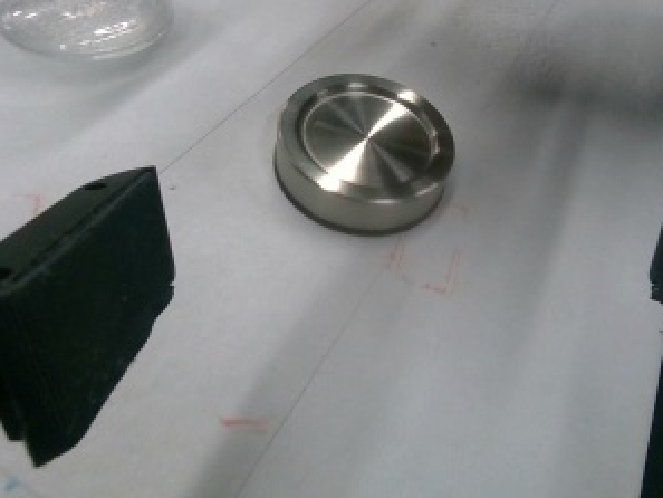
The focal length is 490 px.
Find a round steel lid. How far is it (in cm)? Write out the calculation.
Pixel: (362, 152)
Edge pixels: (279, 126), (444, 181)
Apparent size = sqrt((444 - 279)**2 + (181 - 126)**2) = 174 px
Physical size ~ 6.7 cm
Distance from the camera = focal length * physical size / apparent size = 490 * 6.7 / 174 = 18.9 cm
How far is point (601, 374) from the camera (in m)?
0.18
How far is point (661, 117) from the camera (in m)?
0.28
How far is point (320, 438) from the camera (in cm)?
14.4
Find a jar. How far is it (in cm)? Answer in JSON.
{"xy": [77, 5], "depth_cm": 22.6}
